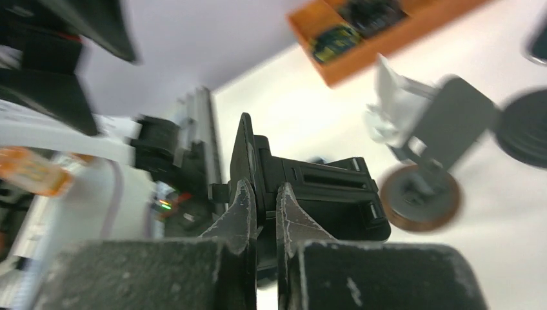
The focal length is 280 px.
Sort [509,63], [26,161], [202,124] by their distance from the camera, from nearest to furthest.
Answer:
1. [509,63]
2. [202,124]
3. [26,161]

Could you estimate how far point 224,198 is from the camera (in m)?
0.202

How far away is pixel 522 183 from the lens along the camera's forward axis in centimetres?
30.1

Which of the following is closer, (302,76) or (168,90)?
(302,76)

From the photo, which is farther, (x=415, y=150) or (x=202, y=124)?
(x=202, y=124)

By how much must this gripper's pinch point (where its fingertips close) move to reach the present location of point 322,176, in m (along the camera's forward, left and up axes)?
(0.020, -0.032, 0.004)

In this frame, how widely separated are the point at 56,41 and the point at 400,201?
393mm

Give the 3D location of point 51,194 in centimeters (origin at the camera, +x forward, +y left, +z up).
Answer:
(74.2, 59.3, -10.2)

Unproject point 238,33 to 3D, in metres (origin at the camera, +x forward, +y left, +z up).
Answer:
(0.674, 0.082, 0.298)

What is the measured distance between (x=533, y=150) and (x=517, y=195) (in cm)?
5.4

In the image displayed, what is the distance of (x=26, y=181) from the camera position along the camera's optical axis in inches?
27.23

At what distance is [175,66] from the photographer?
69.9cm

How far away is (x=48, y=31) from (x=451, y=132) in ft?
1.206

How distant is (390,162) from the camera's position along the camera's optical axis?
383 mm

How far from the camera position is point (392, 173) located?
36.4cm

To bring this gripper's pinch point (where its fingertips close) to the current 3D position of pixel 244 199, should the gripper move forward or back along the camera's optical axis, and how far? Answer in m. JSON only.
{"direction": "back", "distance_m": 0.037}

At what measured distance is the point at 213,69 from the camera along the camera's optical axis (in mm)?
728

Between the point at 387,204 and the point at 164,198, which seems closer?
the point at 387,204

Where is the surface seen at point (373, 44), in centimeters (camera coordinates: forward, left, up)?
(47.7, -17.5, 19.1)

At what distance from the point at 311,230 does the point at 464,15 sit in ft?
1.869

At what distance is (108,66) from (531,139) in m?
0.795

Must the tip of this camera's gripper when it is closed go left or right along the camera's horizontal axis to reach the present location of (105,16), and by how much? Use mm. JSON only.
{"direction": "left", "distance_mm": 123}

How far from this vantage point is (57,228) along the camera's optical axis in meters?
0.660

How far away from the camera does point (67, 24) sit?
0.247 meters

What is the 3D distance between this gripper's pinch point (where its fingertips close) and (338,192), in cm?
4.7

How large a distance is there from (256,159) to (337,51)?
0.402 metres

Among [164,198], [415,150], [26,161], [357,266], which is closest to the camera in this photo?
[357,266]
